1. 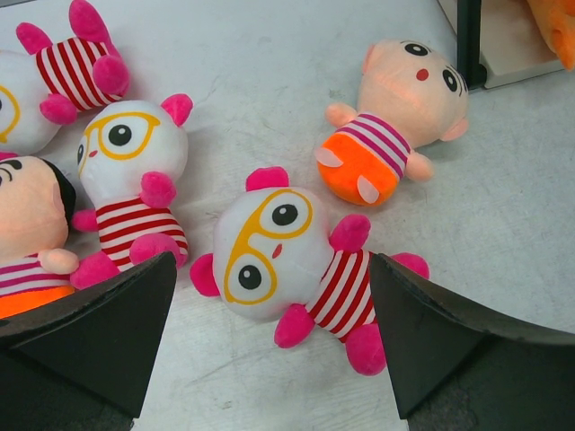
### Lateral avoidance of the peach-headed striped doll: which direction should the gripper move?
left

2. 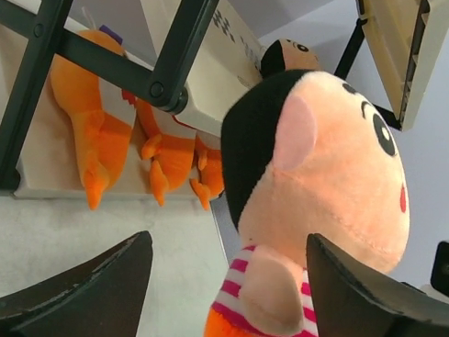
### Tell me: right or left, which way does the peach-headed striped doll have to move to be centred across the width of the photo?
left

